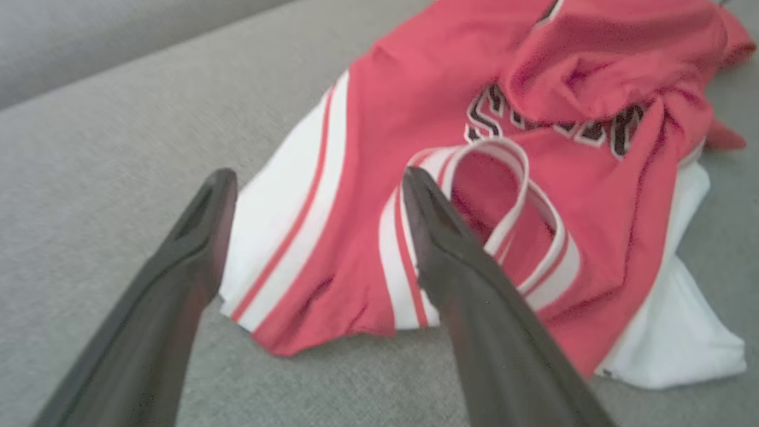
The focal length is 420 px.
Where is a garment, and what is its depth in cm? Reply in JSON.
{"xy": [455, 106], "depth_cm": 23.1}
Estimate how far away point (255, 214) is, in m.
0.19
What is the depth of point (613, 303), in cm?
16.1
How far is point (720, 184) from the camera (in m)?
0.23
